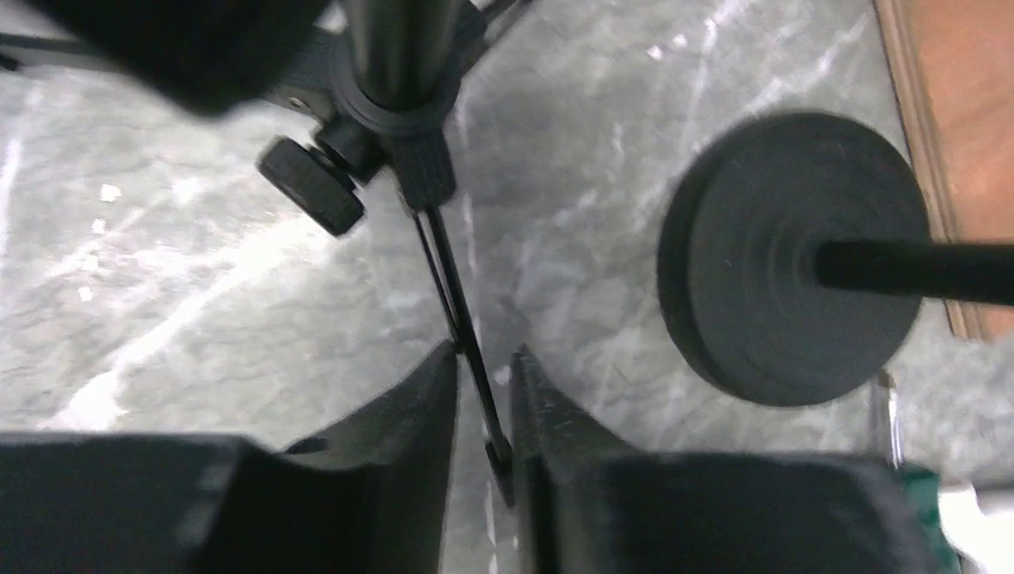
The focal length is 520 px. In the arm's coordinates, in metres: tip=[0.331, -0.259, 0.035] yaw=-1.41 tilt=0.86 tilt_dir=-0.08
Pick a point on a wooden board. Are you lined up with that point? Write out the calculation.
Wooden board: pixel (948, 38)
Going straight down, the gripper lands at: (469, 339)
Offset right in the image ≈ 0.176 m
Offset up in the image ≈ 0.110 m
Image right, in the arm's axes = (cos(yaw), sin(yaw)) = (cos(-1.41), sin(-1.41)) = (0.160, -0.987)
Image up, in the arm's axes = (-sin(yaw), cos(yaw)) = (0.987, 0.160)
Move = offset right · image right + offset up · image up = 0.176 · (0.160, -0.987) + 0.110 · (0.987, 0.160) = (0.137, -0.156) m
Target = tip + move = (0.331, -0.259) + (0.137, -0.156) = (0.468, -0.415) m
Length of the move = √(0.137² + (-0.156)²) = 0.208 m
Lined up (within 0.02 m)? 0.208 ≥ 0.02, so no
